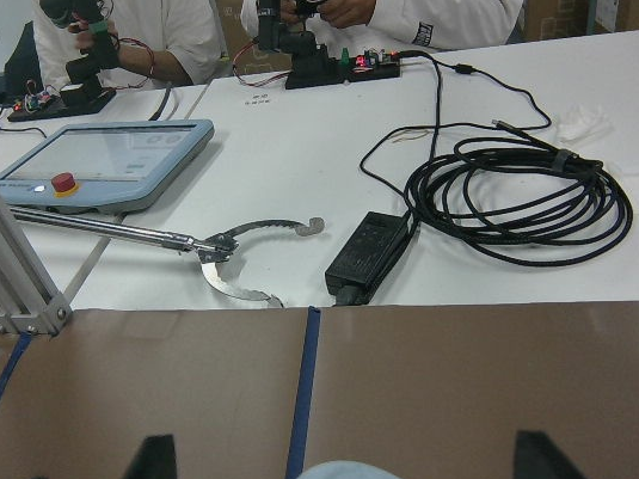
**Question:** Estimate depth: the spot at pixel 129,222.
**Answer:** Around 71.2 centimeters.

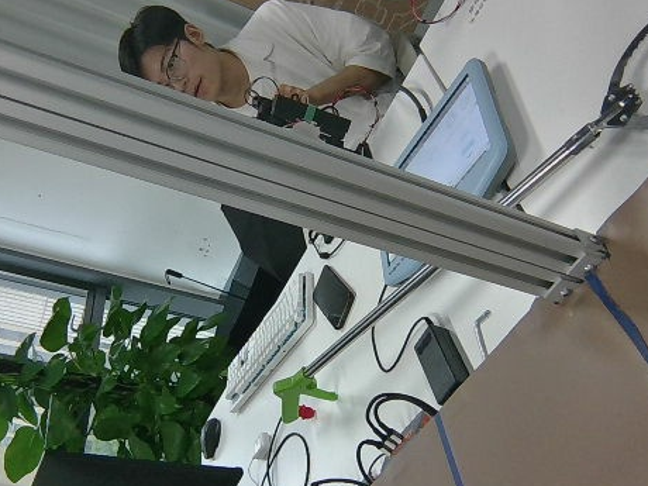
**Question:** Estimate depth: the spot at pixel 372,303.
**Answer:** Around 108.8 centimeters.

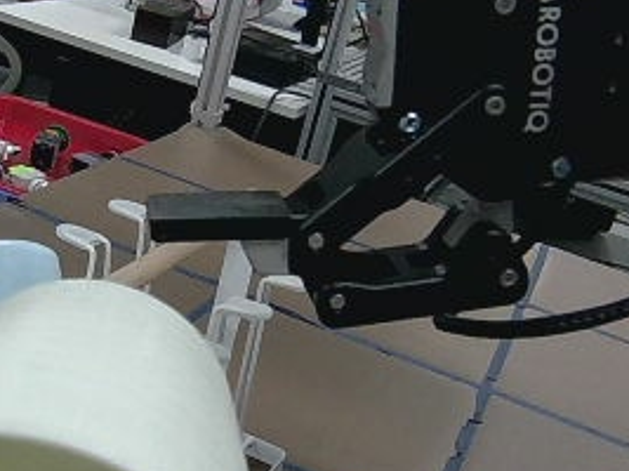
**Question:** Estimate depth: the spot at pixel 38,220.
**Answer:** Around 101.2 centimeters.

